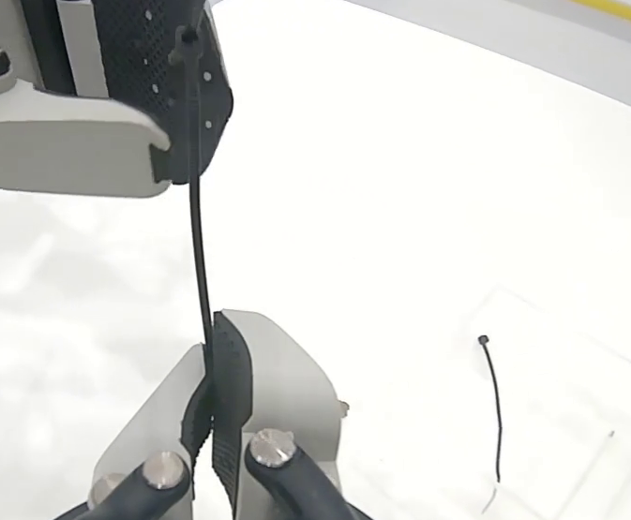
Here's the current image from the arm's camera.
Give the depth of the point at (470, 255) relative to the camera. I need it in inches. 12.5
Looking from the camera, how much further away is the point at (381, 423) than the point at (31, 66)? I need it in inches. 4.3
More than 6 inches between the camera and the point at (85, 216)? Yes.
how far past the point at (203, 402) is the point at (462, 506), depth-wise
I need it in inches. 5.1
In this picture, how far from the camera is the point at (398, 222)? I need it in inches. 13.2
Find the real distance, not the image one, between the point at (203, 402) and the point at (462, 506). I need it in inches. 7.3
